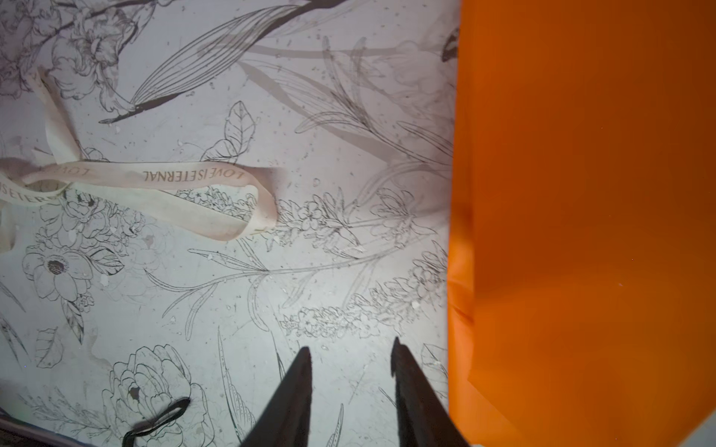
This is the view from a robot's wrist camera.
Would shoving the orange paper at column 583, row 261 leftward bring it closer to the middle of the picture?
yes
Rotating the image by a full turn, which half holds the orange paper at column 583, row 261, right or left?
right
